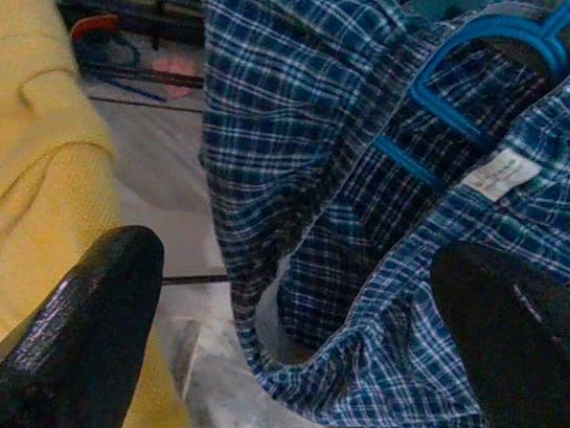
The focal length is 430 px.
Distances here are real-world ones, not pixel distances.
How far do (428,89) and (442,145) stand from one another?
0.034 metres

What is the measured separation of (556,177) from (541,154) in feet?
0.046

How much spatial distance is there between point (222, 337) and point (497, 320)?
86.2 centimetres

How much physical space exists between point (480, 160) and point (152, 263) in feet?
0.659

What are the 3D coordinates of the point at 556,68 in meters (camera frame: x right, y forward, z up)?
(0.143, 0.230, 0.076)

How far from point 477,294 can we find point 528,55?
0.208 metres

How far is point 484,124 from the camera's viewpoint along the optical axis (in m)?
0.247

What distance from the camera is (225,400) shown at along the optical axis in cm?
81.3

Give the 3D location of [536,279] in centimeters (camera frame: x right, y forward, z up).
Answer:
(4.1, 7.1, -1.1)

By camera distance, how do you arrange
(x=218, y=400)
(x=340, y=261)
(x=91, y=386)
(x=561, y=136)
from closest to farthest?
(x=91, y=386)
(x=561, y=136)
(x=340, y=261)
(x=218, y=400)

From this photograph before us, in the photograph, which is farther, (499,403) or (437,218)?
(437,218)

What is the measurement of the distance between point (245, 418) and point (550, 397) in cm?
83.0

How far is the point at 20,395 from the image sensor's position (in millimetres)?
53

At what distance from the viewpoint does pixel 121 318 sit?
0.241ft

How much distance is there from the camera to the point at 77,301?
0.215 feet

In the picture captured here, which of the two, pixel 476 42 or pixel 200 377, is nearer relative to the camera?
pixel 476 42

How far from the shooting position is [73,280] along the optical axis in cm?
7.0

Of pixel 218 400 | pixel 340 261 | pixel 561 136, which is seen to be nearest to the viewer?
pixel 561 136

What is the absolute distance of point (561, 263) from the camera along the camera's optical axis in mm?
219

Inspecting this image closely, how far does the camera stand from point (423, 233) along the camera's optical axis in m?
0.238

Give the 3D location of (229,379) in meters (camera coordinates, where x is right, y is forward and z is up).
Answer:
(-0.111, 0.840, -0.331)

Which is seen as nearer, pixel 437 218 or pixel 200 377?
pixel 437 218

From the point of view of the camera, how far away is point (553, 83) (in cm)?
23.2
